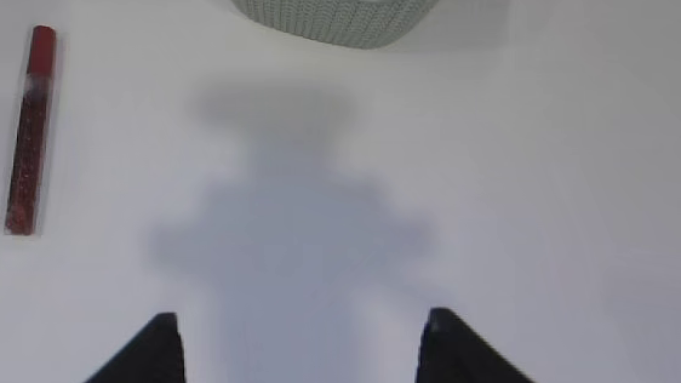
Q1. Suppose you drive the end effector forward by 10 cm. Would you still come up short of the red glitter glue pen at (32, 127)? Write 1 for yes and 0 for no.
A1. 1

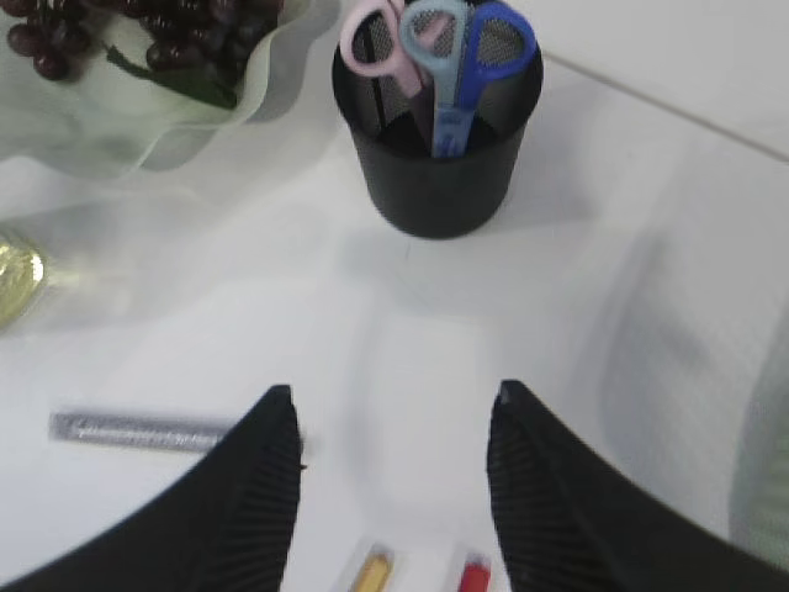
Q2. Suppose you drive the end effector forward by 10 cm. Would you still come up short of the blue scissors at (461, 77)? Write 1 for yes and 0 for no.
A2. 1

